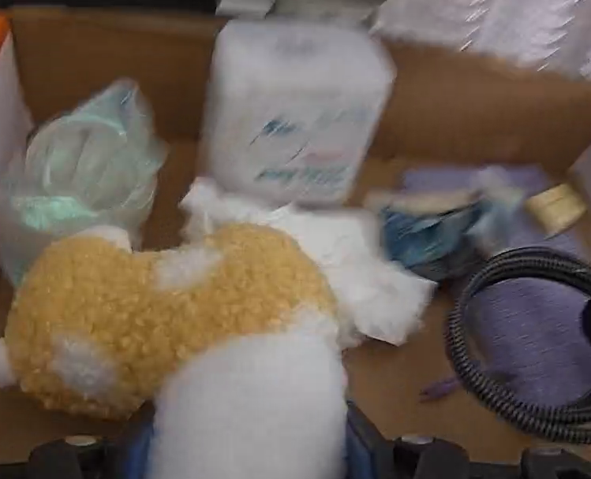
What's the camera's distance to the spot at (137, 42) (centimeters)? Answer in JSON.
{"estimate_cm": 22.8}
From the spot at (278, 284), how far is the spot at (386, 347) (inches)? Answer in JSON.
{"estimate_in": 3.9}
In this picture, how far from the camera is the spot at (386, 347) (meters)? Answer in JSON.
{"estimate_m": 0.232}
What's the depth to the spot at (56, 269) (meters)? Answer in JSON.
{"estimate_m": 0.159}
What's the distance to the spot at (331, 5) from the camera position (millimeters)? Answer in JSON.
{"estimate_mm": 301}
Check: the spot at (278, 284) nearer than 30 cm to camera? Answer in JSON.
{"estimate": true}
